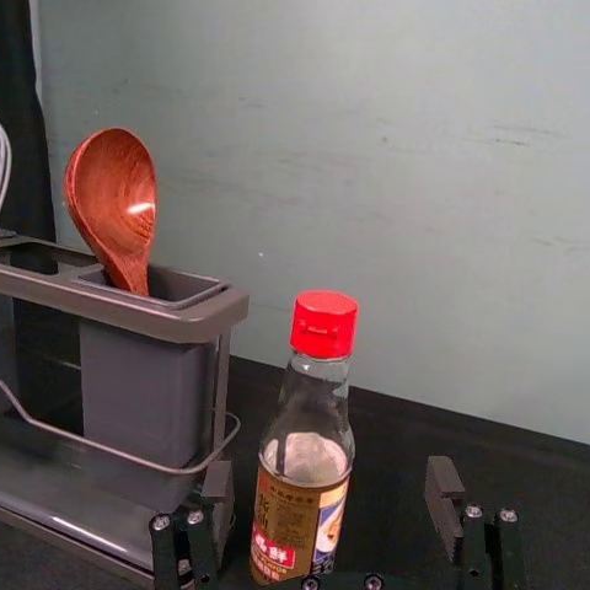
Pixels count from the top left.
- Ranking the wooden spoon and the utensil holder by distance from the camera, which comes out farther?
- The wooden spoon
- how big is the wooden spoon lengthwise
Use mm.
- Roughly 73 mm
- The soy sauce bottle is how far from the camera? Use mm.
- Roughly 227 mm
